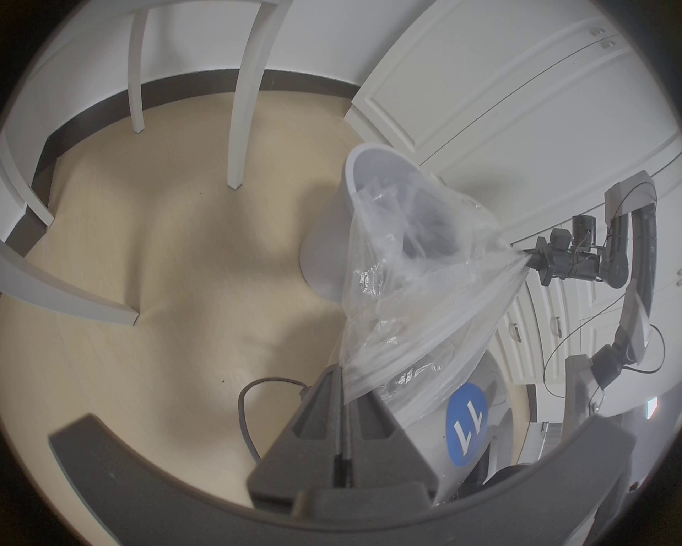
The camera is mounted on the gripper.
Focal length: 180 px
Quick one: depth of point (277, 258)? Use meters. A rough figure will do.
0.36 m.
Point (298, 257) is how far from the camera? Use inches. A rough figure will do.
15 in.
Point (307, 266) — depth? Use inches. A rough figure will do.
14 in.
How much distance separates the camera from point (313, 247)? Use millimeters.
304 mm.
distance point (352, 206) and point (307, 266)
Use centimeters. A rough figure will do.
20 cm.
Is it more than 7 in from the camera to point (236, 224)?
Yes.
